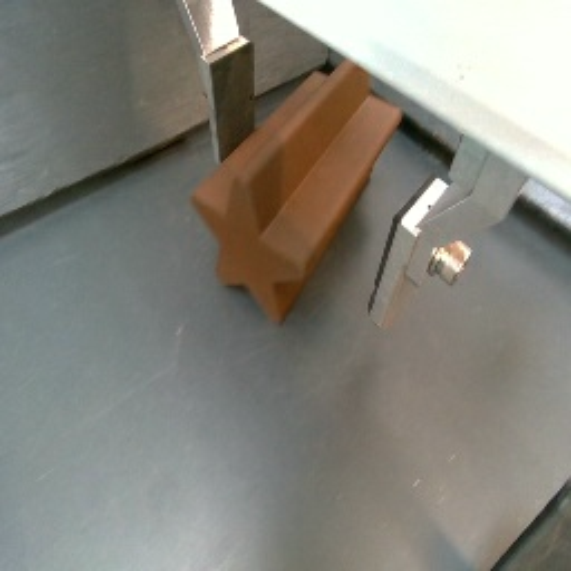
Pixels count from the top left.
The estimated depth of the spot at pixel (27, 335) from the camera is 14 centimeters.
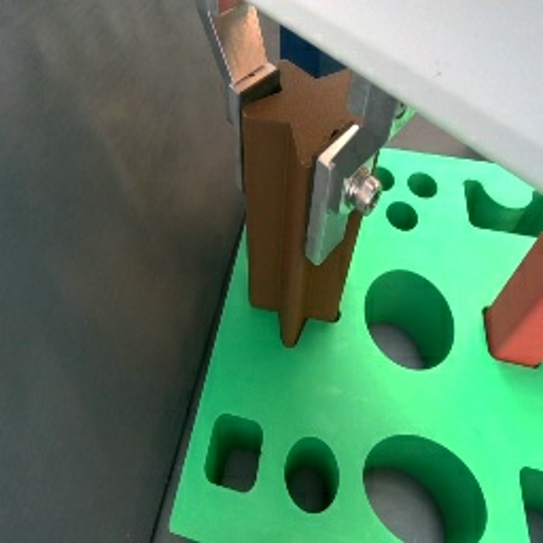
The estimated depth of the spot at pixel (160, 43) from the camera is 27 centimeters.
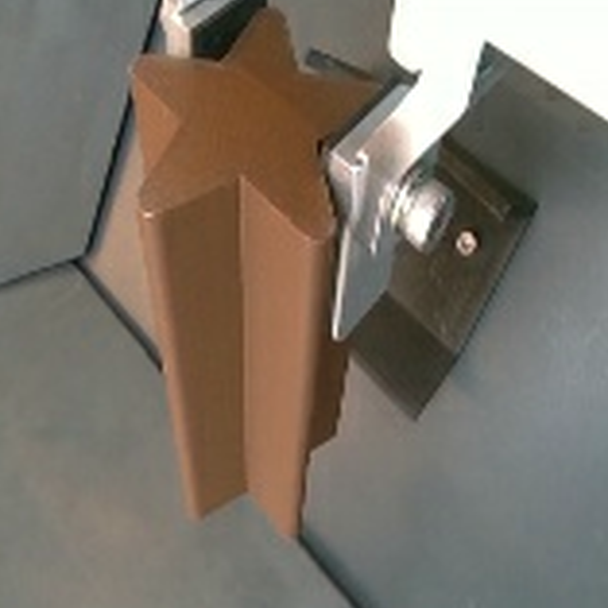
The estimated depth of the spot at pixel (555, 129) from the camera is 33 centimeters.
